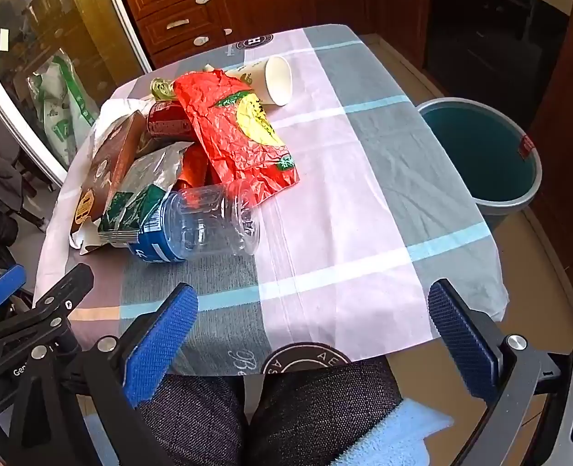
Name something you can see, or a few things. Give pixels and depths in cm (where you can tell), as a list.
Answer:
- tipped paper cup (278,79): 33.7 cm
- wrapper (235,135): 26.3 cm
- blue towel (372,460)
- oven (495,11): 41.8 cm
- jar (207,226): 21.8 cm
- green bin (482,152): 42.7 cm

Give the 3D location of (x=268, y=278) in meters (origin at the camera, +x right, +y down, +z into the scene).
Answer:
(-0.016, 0.040, 0.244)

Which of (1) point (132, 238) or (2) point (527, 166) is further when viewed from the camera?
(2) point (527, 166)

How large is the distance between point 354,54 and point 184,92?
31.3 cm

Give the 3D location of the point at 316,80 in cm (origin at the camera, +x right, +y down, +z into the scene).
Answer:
(4.2, -22.8, 37.9)

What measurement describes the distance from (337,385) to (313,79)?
1.320 feet

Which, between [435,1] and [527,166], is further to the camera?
[435,1]

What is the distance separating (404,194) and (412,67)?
1170 millimetres

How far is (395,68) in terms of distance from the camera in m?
1.141

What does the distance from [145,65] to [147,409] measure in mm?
1513

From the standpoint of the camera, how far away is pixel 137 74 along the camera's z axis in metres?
1.106

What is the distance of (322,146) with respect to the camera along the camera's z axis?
30.8cm

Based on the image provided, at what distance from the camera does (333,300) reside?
0.732 ft

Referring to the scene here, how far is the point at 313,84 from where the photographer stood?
37.6 cm

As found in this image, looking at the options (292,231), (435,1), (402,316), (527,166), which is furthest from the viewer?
(435,1)

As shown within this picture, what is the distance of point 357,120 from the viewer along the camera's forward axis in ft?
1.050

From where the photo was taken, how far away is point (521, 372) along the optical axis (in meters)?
0.048

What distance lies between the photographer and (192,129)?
283 mm
